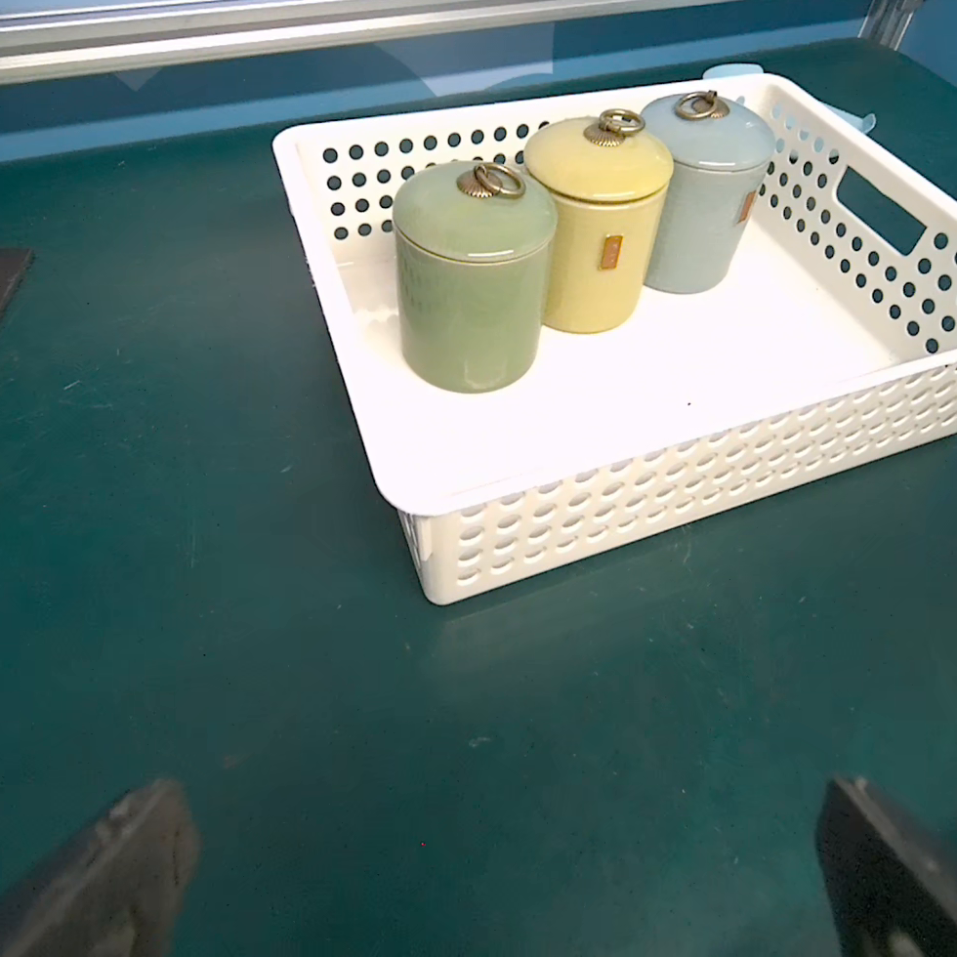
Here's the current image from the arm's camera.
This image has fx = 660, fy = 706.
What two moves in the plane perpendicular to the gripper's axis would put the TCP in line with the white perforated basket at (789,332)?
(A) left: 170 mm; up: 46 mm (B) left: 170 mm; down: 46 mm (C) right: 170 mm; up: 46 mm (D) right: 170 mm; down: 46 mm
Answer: D
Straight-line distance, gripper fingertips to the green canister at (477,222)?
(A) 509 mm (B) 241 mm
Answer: B
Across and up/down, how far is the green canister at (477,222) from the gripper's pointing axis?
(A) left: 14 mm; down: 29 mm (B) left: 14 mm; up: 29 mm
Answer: B
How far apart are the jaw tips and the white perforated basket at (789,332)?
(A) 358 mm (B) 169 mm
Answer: A
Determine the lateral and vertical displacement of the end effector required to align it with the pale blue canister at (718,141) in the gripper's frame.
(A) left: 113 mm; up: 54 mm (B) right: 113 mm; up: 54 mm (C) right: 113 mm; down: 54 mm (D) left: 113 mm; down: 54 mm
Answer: B
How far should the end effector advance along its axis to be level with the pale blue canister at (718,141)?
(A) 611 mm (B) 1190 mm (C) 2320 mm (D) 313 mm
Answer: D
